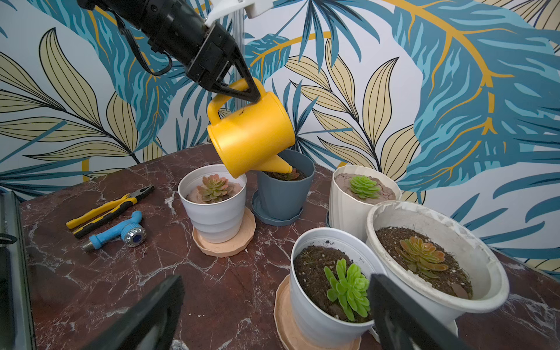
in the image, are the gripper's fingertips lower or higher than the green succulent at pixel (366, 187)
Lower.
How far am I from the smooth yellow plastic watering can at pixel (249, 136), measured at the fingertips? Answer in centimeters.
Approximately 25.2 centimeters.
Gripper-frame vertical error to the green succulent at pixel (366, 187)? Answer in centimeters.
Down: 12.1 centimeters.
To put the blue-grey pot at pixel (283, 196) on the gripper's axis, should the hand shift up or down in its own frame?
Down.
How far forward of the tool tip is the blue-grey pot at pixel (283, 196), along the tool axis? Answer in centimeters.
Approximately 29.0 centimeters.
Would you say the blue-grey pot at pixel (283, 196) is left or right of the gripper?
Right.
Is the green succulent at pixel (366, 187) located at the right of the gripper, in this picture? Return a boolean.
True
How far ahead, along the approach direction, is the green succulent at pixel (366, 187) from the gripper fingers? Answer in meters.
Approximately 0.291 meters.
